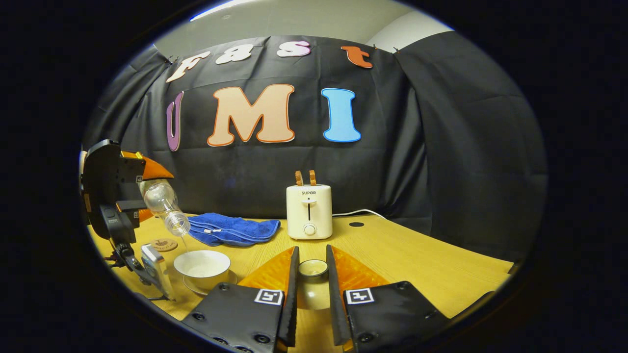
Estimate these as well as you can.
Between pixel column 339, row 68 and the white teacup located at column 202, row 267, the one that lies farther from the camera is pixel column 339, row 68.
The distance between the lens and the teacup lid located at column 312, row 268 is 112 mm.
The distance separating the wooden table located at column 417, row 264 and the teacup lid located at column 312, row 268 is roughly 275 mm.
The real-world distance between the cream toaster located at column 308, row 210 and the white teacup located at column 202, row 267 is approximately 327 mm.
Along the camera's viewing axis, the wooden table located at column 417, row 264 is 234 mm out.
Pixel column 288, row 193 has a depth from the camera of 462 mm.
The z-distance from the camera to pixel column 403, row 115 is 695 mm.
